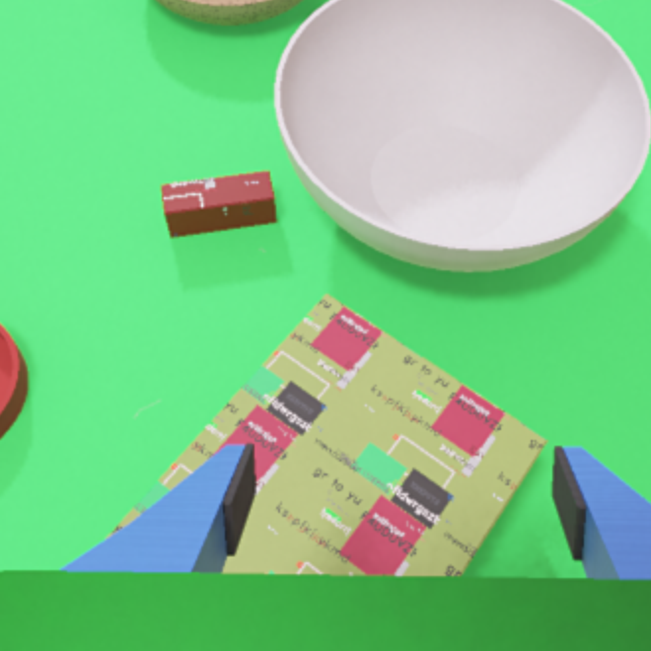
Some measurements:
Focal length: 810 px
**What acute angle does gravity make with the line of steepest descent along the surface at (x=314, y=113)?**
38 degrees

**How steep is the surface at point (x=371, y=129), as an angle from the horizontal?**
34 degrees

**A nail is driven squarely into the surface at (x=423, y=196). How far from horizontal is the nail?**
90 degrees

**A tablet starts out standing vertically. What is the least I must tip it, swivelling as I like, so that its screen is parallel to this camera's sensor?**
61 degrees

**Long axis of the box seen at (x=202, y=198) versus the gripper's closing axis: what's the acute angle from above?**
14 degrees

